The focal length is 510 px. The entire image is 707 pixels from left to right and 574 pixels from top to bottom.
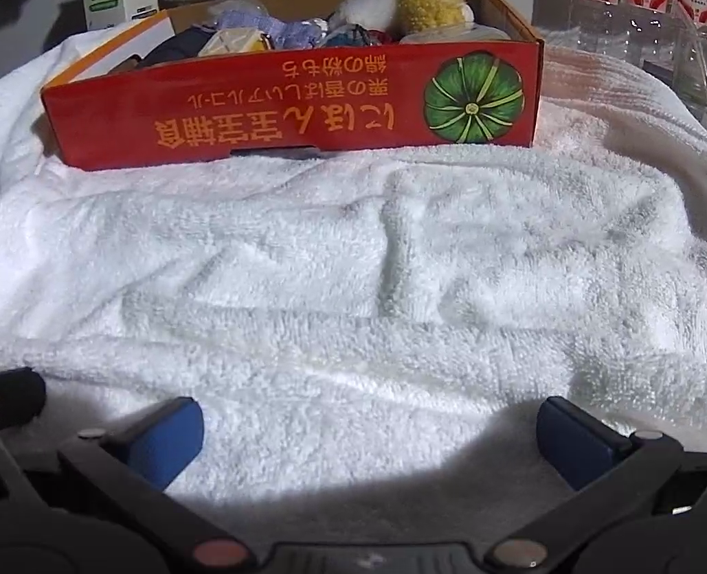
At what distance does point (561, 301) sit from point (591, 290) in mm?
14

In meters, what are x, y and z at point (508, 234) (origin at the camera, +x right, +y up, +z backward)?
(0.068, 0.023, -0.216)

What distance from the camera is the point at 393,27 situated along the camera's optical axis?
38.2 cm

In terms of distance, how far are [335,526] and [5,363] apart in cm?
13.6

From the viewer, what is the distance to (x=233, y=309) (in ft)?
0.55

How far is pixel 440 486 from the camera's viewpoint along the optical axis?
12.8cm

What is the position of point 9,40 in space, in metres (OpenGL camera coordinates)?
(-0.660, 0.463, -0.725)

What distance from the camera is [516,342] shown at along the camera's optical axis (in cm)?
15.1

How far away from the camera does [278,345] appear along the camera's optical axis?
6.17 inches

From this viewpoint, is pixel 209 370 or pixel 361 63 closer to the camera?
pixel 209 370

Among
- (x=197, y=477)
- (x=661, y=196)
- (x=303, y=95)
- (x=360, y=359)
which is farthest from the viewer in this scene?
(x=303, y=95)

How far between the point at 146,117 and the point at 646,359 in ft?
0.97

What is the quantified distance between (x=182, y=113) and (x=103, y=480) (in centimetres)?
26.3

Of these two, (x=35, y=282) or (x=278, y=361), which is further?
(x=35, y=282)

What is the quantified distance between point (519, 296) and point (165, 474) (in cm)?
13.6

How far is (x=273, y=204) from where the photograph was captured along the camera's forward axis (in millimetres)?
228

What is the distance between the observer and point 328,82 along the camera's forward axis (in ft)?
0.88

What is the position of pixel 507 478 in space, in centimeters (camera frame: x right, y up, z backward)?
(4.1, -5.2, -12.7)

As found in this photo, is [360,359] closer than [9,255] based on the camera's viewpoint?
Yes

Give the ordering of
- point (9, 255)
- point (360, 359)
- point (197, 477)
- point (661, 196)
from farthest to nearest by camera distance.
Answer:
point (661, 196) → point (9, 255) → point (360, 359) → point (197, 477)

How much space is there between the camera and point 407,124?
0.927ft

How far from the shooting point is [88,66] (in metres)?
0.33

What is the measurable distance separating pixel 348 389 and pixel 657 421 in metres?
0.09
